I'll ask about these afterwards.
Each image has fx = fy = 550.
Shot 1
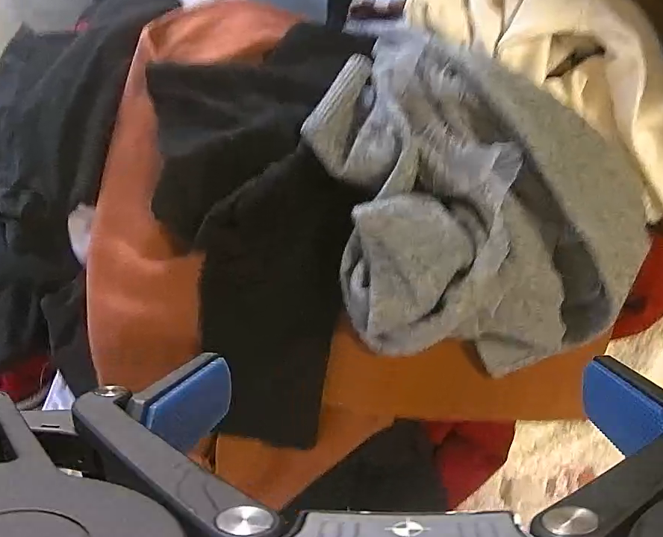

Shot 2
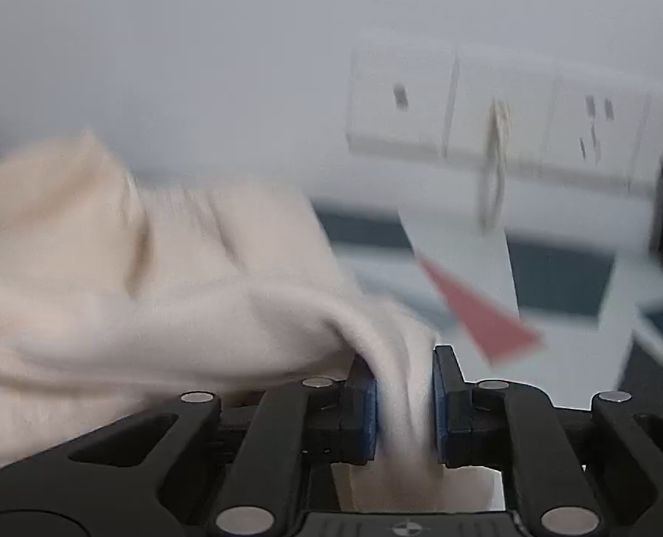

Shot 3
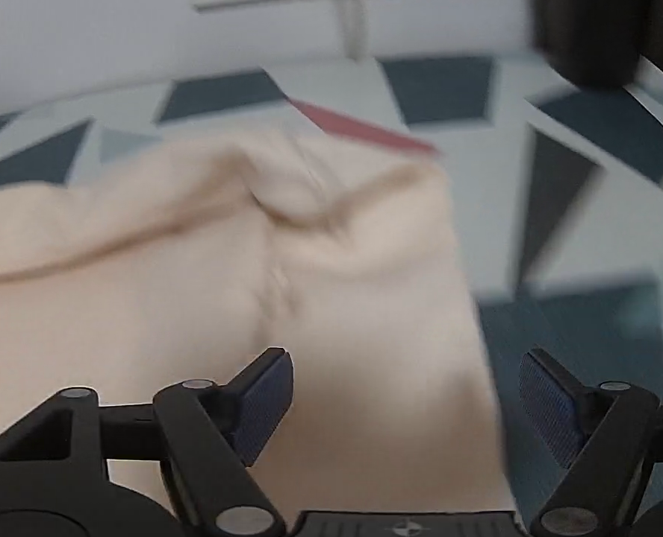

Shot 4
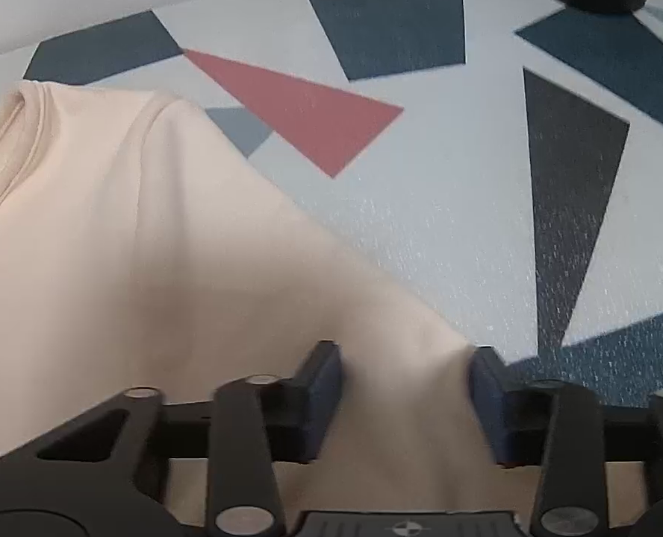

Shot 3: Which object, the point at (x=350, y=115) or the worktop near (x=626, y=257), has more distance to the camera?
the point at (x=350, y=115)
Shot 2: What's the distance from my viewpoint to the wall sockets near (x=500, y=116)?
17.4in
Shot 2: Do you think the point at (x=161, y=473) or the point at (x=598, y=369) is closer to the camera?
the point at (x=161, y=473)
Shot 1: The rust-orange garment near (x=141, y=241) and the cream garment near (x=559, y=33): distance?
14.3in
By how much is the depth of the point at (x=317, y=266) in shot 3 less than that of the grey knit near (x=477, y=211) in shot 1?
2.7in
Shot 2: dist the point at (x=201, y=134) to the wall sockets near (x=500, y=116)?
10.8in
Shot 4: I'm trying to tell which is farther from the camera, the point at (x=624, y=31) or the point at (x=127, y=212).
the point at (x=624, y=31)
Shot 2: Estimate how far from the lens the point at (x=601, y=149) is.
17.1in
